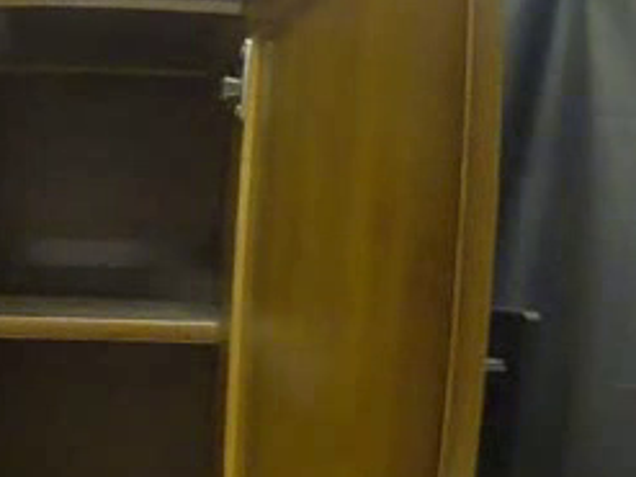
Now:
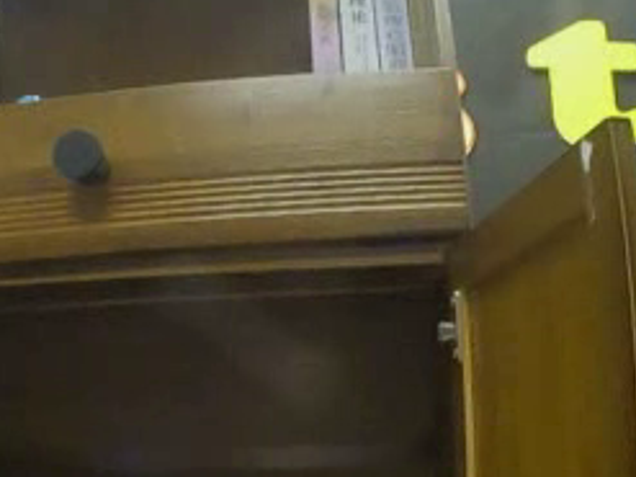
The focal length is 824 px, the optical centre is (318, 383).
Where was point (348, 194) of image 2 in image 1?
out of view
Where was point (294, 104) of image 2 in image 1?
out of view
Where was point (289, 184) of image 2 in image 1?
out of view
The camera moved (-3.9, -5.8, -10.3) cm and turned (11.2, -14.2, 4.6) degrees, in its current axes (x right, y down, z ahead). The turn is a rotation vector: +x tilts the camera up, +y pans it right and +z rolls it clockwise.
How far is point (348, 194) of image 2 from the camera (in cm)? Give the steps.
In image 1: out of view, so can't triangulate
Estimated depth ≈ 59.6 cm
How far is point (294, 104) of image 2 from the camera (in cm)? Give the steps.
In image 1: out of view, so can't triangulate
Estimated depth ≈ 60.8 cm
